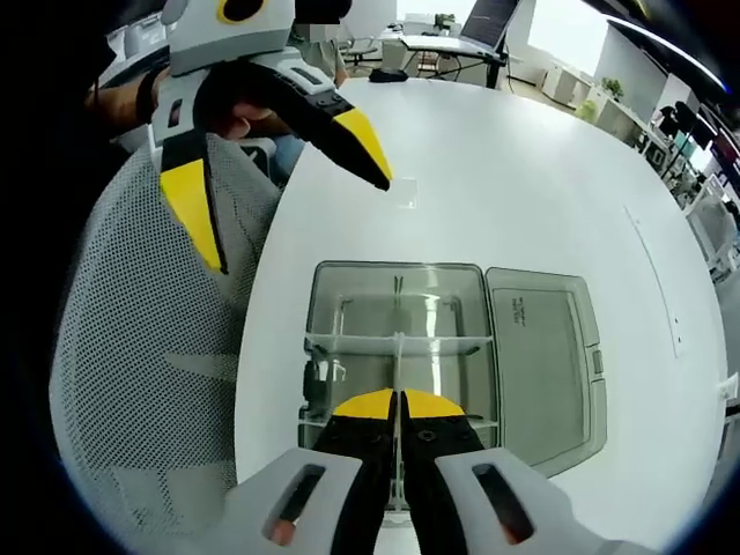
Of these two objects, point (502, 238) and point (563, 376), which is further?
point (502, 238)

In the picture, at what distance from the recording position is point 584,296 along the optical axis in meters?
0.175

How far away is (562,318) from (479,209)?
148mm

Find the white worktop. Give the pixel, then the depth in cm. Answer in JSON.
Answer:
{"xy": [520, 174], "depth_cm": 29.3}

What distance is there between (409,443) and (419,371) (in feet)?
0.366

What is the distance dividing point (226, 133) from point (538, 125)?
23.21 inches

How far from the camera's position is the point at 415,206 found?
25.4 centimetres

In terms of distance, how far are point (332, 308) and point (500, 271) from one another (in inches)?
5.33

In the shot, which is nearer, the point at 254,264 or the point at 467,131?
the point at 254,264

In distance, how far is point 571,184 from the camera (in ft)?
0.970

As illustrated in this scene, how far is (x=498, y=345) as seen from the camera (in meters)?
0.163

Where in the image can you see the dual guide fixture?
[399,347]

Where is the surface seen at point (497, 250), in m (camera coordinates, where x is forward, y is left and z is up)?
(0.229, -0.109, 0.032)

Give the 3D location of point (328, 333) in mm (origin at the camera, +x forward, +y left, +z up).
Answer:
(186, 48, -41)

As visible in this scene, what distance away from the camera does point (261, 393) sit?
164 mm

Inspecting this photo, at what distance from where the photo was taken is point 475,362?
0.164 meters

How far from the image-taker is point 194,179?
63 millimetres

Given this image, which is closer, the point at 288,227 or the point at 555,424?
the point at 555,424

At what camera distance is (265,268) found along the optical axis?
0.217m
